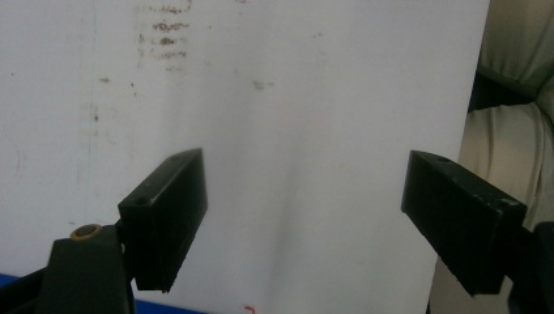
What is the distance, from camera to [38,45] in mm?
229

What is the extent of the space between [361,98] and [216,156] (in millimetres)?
123

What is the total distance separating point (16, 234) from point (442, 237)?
0.323 m

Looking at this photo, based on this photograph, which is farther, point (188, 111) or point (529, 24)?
point (529, 24)

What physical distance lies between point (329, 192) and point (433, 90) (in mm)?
111

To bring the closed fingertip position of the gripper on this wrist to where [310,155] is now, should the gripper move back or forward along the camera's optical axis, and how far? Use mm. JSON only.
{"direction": "forward", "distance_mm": 111}

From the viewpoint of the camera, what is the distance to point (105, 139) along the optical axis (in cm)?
23.3

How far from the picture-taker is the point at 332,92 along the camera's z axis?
0.719 feet

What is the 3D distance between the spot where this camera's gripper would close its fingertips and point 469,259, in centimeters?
6.0

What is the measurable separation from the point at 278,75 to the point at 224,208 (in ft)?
0.378

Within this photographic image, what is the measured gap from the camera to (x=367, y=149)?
0.222 metres

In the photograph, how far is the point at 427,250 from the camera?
0.743 ft

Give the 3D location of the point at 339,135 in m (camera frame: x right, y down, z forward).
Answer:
(0.048, -0.017, 0.222)

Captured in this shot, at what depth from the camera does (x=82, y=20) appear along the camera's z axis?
22.5 centimetres

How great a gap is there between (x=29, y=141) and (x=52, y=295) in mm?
257

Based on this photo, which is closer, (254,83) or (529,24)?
(254,83)

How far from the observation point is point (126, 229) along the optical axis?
0.067 metres

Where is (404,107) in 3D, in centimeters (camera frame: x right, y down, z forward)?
(9.8, -3.8, 21.7)

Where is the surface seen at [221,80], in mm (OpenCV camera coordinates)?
(-44, -60, 223)

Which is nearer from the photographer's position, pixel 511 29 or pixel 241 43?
pixel 241 43

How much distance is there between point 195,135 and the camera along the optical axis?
0.228 m

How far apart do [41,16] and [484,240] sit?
1.040 feet

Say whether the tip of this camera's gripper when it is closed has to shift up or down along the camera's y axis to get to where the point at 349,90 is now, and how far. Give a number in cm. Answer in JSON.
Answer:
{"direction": "up", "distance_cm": 5.9}

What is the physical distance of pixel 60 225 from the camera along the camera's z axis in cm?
24.2

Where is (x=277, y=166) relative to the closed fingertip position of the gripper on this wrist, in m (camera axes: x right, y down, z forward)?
(-0.009, 0.000, 0.113)
